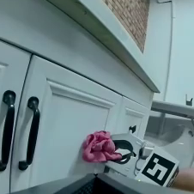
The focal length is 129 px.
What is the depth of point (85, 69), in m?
0.264
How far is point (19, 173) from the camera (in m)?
0.189
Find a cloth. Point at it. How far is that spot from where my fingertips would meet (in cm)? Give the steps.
Where the fingertips would meet: at (100, 166), depth ≈ 11.0 cm
Cloth: at (99, 148), depth ≈ 29.3 cm
Forward = object depth − fingertip depth = 29.3 − 11.0 = 18.3 cm
Right of the fingertips ≈ 1.0 cm
Down from the fingertips ≈ 4.2 cm
Total distance = √(forward² + right² + down²) = √(18.3² + 1.0² + 4.2²) = 18.8 cm
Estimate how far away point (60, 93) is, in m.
0.229
